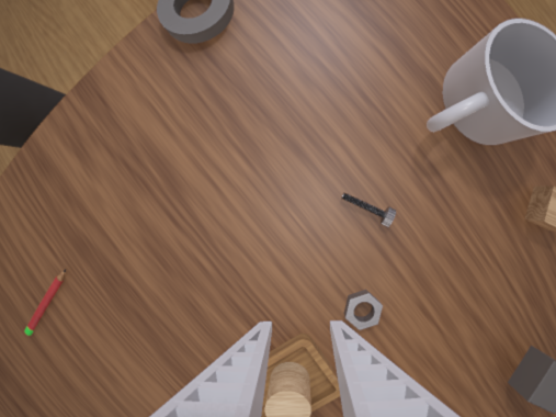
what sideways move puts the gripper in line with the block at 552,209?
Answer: Should be 199 mm right.
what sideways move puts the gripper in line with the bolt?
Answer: Should be 52 mm right.
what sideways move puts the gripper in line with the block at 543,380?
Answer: Should be 203 mm right.
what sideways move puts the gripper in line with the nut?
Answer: Should be 54 mm right.
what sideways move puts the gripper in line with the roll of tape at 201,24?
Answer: Should be 75 mm left.
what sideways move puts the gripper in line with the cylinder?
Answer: Should be 8 mm left.
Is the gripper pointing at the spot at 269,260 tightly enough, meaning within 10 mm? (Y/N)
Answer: N.
